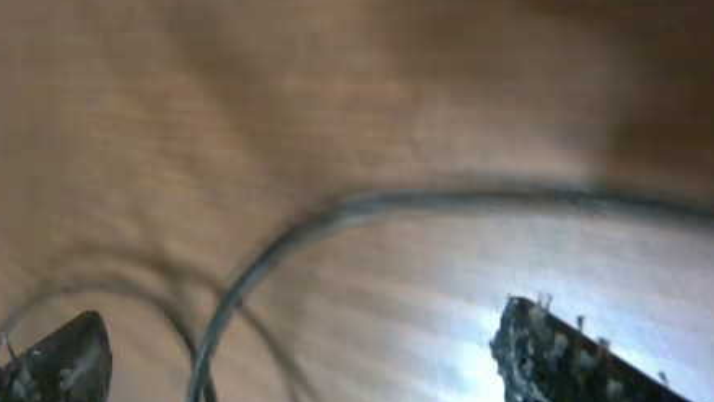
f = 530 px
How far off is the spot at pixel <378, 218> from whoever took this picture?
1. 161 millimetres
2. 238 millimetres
1.
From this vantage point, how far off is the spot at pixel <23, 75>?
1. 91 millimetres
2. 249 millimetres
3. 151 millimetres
2.
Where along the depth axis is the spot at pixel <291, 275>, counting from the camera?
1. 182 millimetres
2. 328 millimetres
1.
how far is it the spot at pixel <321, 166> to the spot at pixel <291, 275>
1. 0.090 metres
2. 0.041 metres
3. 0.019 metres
2.
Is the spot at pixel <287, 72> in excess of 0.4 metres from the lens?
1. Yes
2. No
2.
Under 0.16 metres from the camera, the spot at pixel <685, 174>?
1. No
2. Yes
2.
